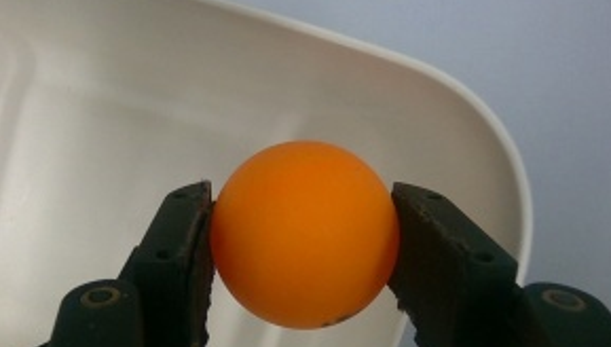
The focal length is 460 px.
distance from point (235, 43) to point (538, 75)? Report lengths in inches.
6.2 in
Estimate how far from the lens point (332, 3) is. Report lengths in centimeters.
24.6 cm
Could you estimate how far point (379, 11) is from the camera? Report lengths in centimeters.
24.6 cm
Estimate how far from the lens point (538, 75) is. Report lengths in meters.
0.246 m
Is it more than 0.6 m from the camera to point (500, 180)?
no
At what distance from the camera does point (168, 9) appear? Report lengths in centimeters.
24.8 cm
